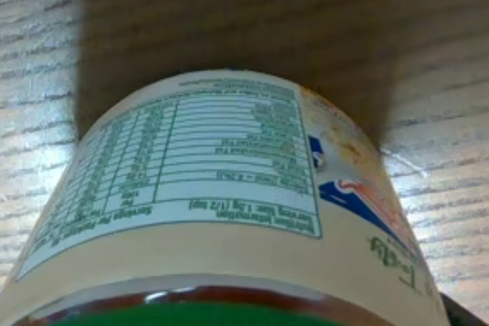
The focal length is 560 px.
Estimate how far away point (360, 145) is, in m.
0.10
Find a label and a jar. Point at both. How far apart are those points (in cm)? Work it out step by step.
Label: pixel (197, 159), depth ~ 8.3 cm
Jar: pixel (219, 319), depth ~ 6.1 cm
Offset in the image plane ~ 1.7 cm
Depth offset = 8.3 - 6.1 = 2.2 cm
Total distance = sqrt(offset in the image plane**2 + depth offset**2) = sqrt(1.7**2 + 2.2**2) = 2.8 cm
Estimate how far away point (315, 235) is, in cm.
7.2
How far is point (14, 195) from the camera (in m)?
0.13
